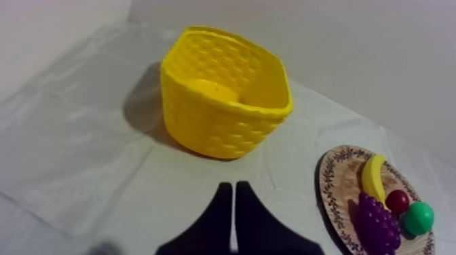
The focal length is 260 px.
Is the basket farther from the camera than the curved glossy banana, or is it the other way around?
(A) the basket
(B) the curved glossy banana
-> A
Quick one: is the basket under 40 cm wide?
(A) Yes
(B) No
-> A
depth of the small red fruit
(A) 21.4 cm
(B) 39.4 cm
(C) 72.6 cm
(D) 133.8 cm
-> B
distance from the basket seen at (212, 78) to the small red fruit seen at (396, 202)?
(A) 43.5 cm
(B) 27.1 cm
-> A
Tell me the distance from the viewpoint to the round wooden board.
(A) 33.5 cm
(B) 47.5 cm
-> B
